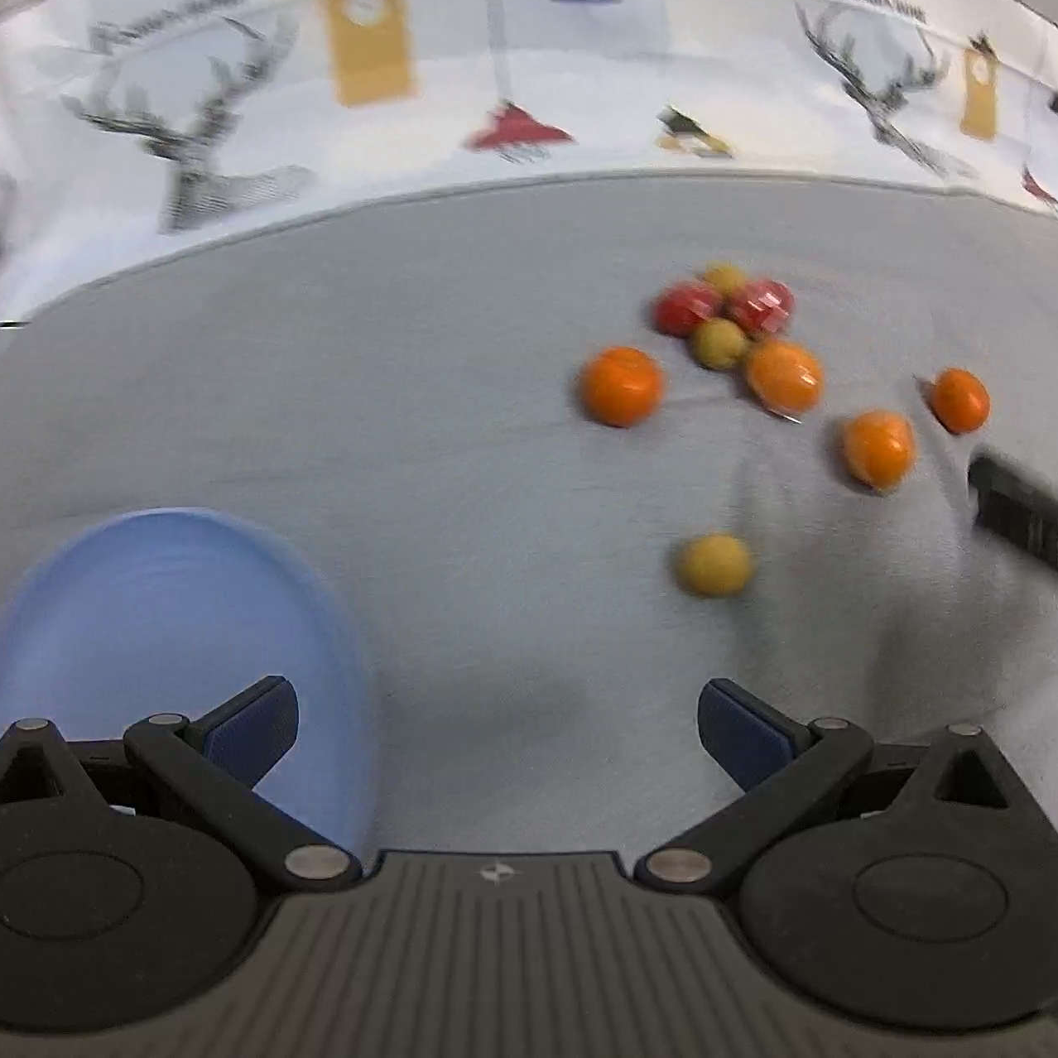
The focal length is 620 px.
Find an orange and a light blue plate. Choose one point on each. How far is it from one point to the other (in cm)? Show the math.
Orange: pixel (622, 386), depth ≈ 26.6 cm
Light blue plate: pixel (165, 637), depth ≈ 23.2 cm
Offset in the image plane ≈ 22.5 cm
Depth offset = 26.6 - 23.2 = 3.4 cm
Distance = √(offset in the image plane² + depth offset²) = √(22.5² + 3.4²) = 22.8 cm
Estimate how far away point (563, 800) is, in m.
0.208
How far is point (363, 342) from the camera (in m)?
0.306
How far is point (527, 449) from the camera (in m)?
0.275
